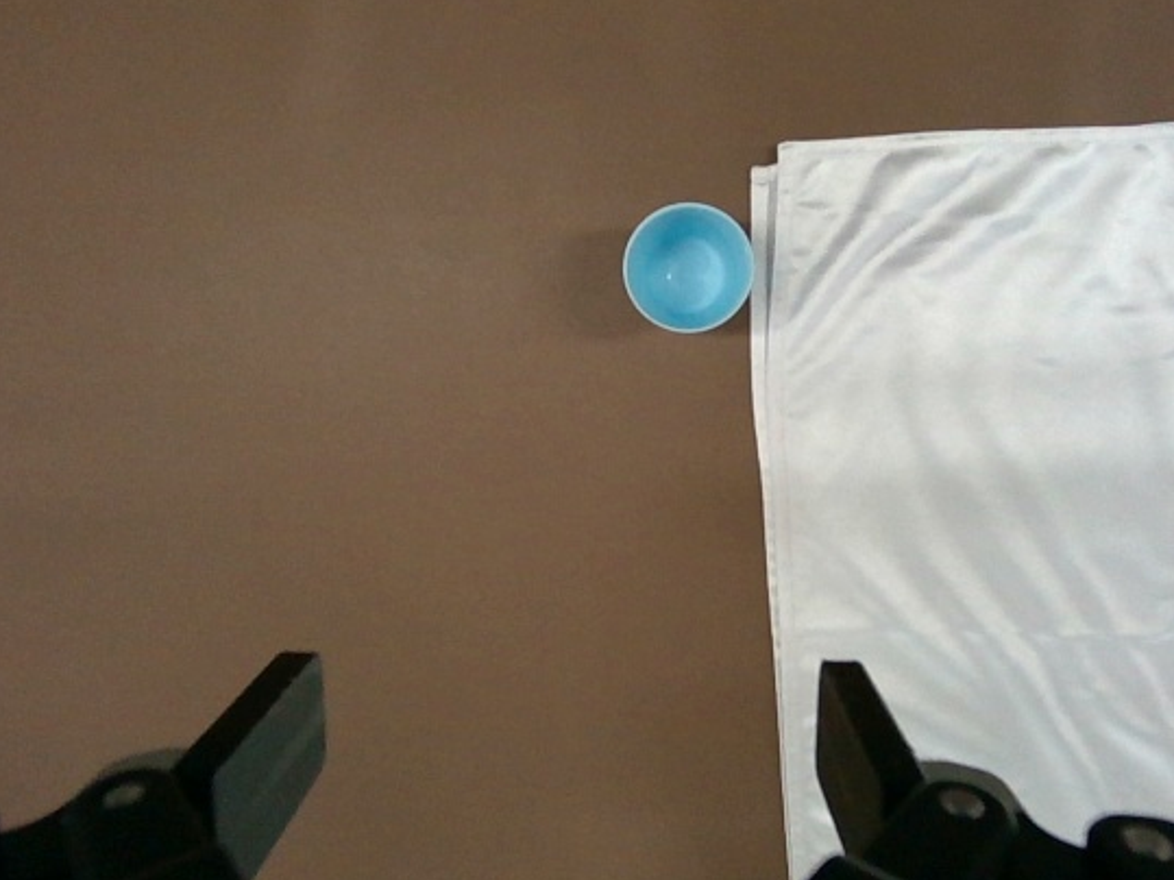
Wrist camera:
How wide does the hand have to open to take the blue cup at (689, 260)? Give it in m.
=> Close to 0.083 metres.
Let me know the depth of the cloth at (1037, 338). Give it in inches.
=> It's 22.4 inches away.
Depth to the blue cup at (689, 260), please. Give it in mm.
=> I'd say 569 millimetres.
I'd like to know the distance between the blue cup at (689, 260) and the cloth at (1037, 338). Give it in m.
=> It's about 0.242 metres.
